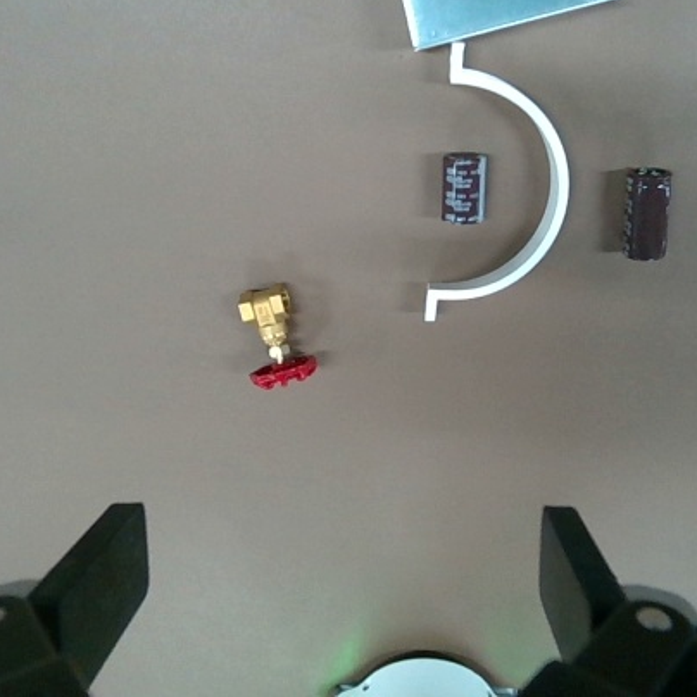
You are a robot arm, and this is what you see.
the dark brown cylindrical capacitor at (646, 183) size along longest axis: 6.4 centimetres
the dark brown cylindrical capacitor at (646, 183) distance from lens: 45.6 centimetres
